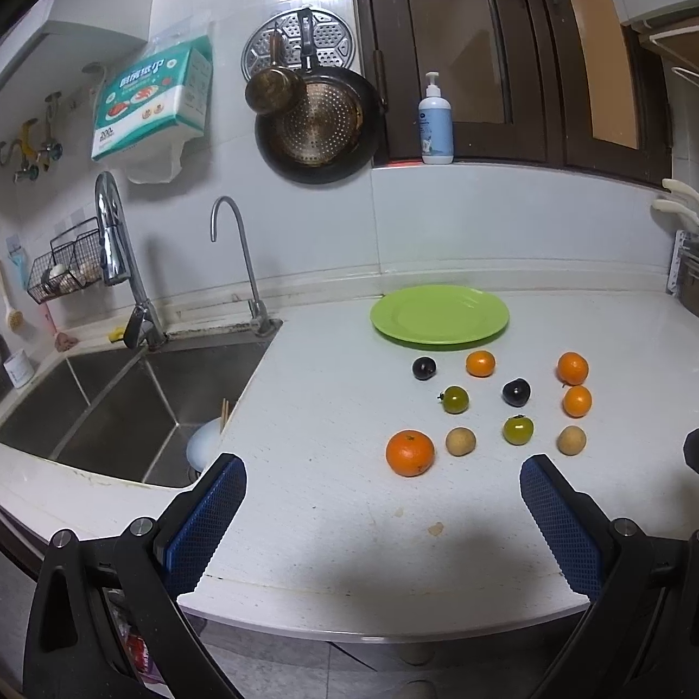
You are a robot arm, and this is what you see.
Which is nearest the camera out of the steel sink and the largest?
largest
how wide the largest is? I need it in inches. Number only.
1.7
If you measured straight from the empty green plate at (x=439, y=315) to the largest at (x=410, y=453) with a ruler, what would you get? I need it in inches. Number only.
12.6
